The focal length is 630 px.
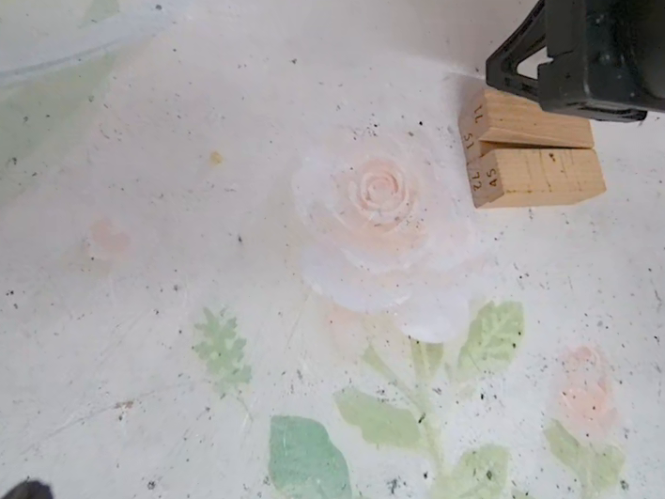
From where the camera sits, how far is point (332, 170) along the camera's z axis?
0.326 meters

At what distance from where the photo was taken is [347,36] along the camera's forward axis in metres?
0.350

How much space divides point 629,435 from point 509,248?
0.116 meters

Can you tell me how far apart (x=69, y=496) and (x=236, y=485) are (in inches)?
2.44

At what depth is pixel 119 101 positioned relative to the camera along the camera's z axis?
0.293 metres

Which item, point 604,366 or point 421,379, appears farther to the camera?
point 604,366

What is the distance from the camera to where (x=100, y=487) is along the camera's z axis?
258mm

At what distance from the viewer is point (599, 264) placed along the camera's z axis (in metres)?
0.380

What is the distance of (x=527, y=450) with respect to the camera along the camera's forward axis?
1.083ft

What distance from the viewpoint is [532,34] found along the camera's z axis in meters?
0.318

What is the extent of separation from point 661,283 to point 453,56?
0.188 metres

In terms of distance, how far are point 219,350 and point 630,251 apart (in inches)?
10.32

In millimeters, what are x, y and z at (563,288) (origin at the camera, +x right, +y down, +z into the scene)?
(134, 20, 364)

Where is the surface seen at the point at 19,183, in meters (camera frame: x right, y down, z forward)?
(-0.129, -0.027, 0.270)

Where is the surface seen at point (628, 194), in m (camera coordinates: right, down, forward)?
(0.196, -0.035, 0.405)

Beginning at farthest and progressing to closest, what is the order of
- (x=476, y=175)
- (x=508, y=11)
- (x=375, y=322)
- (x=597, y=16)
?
(x=508, y=11), (x=476, y=175), (x=375, y=322), (x=597, y=16)

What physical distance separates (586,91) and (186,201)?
0.181m

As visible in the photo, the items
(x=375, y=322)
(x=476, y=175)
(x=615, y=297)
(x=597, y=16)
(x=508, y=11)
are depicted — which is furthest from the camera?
(x=508, y=11)

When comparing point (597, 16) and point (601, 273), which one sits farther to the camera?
point (601, 273)

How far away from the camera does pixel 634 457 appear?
355 millimetres

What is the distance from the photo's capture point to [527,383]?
33.9cm

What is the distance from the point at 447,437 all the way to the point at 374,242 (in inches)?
3.70

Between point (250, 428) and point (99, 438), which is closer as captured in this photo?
point (99, 438)
